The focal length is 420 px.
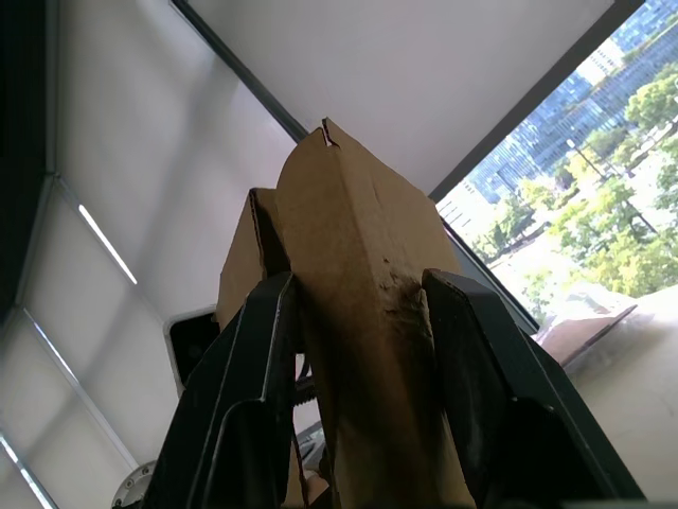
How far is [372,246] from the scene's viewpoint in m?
0.093

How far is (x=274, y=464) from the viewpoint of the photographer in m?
0.065

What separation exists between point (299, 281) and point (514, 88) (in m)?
0.842

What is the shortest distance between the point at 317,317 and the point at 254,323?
23mm

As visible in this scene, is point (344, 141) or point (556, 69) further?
point (556, 69)

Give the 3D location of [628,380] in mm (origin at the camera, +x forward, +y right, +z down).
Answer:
(387, 274, 121)

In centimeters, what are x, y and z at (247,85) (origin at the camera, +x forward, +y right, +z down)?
(120.0, -26.7, -48.5)

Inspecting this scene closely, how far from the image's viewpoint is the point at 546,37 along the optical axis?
73.7cm

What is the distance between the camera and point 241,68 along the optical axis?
3.866 feet

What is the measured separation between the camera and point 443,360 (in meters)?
0.083

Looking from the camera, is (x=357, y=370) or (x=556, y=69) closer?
(x=357, y=370)

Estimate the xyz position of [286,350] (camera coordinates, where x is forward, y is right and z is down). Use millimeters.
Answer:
(77, -10, 18)

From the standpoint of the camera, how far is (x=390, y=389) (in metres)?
0.078

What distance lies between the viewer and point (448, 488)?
75mm

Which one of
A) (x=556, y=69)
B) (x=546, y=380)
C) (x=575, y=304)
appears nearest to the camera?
(x=546, y=380)

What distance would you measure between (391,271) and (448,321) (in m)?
0.019

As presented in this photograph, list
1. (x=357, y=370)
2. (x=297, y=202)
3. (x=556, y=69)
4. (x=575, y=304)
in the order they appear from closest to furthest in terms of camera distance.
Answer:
(x=357, y=370) → (x=297, y=202) → (x=575, y=304) → (x=556, y=69)

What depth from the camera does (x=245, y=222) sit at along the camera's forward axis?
13.7 centimetres

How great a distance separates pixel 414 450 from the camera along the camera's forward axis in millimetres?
74

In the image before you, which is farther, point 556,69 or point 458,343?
point 556,69
